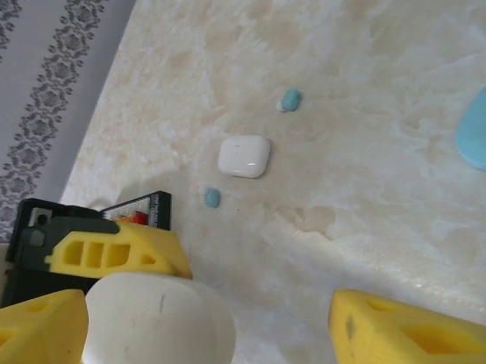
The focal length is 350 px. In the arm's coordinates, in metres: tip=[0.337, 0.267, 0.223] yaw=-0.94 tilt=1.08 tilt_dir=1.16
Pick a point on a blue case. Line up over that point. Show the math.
Blue case: at (474, 129)
Going straight down, the gripper lands at: (417, 316)
Offset right in the picture ~ 0.064 m
Offset up in the picture ~ 0.110 m
Picture right, in the arm's axes = (cos(yaw), sin(yaw)) = (cos(-0.94), sin(-0.94)) = (0.590, -0.808)
Picture up, in the arm's axes = (-sin(yaw), cos(yaw)) = (0.808, 0.590)
Move = offset right * picture right + offset up * picture up = 0.064 * (0.590, -0.808) + 0.110 * (0.808, 0.590) = (0.127, 0.013) m
Target = tip + move = (0.337, 0.267) + (0.127, 0.013) = (0.464, 0.280) m
Distance to move = sqrt(0.127**2 + 0.013**2) = 0.128 m
Lined up before the move (within 0.02 m)? 0.128 >= 0.02, so no
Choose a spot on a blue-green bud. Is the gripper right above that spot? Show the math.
Blue-green bud: at (212, 197)
Going straight down, the gripper lands at: (417, 316)
Offset right in the picture ~ -0.173 m
Offset up in the picture ~ 0.126 m
Picture right, in the arm's axes = (cos(yaw), sin(yaw)) = (cos(-0.94), sin(-0.94)) = (0.590, -0.808)
Picture up, in the arm's axes = (-sin(yaw), cos(yaw)) = (0.808, 0.590)
Move = offset right * picture right + offset up * picture up = -0.173 * (0.590, -0.808) + 0.126 * (0.808, 0.590) = (0.000, 0.214) m
Target = tip + move = (0.337, 0.267) + (0.000, 0.214) = (0.337, 0.481) m
Distance to move = sqrt(0.000**2 + 0.214**2) = 0.214 m
Lined up (within 0.02 m)? 0.214 >= 0.02, so no
